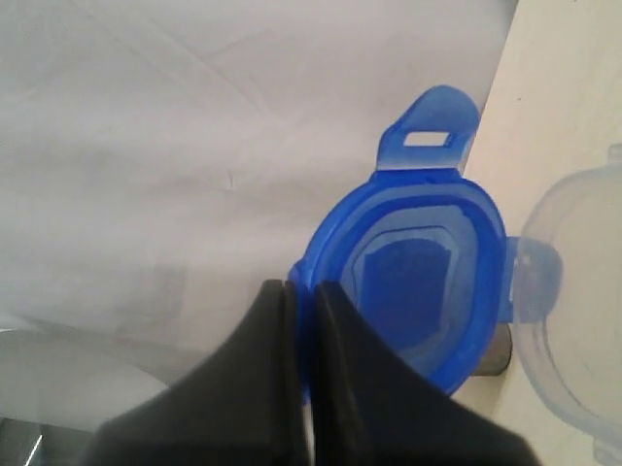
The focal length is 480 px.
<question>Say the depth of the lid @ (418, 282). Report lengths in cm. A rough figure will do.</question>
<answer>Around 16 centimetres.</answer>
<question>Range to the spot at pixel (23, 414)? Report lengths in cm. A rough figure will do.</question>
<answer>Around 55 centimetres.</answer>
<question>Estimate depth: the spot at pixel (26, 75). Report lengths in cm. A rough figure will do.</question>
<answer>Around 47 centimetres.</answer>
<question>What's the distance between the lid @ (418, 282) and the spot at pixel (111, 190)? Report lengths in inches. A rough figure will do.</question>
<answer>Around 17 inches.</answer>
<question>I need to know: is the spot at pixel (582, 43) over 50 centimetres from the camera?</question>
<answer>No.</answer>
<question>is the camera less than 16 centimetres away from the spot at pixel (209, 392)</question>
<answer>Yes.</answer>
